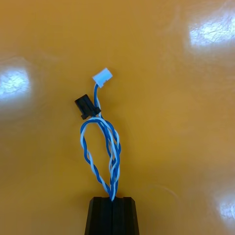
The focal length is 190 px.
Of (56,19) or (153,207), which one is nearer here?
(56,19)

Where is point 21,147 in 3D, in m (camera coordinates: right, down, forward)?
(-0.051, 0.016, 0.102)

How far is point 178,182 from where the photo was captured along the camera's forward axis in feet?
0.35

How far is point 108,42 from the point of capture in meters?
0.09

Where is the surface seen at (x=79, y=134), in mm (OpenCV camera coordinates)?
(-19, 9, 100)

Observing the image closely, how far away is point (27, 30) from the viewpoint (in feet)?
0.29

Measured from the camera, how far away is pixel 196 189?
0.11 meters

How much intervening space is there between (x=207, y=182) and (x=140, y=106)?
0.06 metres

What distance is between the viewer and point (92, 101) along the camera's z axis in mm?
96

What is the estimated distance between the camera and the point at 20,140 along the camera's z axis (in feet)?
0.33

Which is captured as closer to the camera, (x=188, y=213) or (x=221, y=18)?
(x=221, y=18)

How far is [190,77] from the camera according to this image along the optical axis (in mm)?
93

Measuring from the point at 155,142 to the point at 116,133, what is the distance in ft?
0.07

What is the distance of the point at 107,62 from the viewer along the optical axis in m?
0.09

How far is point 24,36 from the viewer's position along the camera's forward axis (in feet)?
0.29

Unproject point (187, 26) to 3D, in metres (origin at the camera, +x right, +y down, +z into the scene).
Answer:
(0.032, -0.042, 0.088)

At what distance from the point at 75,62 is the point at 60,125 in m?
0.03

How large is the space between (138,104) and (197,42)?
0.04 metres

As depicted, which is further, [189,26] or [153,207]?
[153,207]

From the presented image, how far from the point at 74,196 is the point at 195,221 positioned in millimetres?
69

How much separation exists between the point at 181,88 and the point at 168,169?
1.69 inches
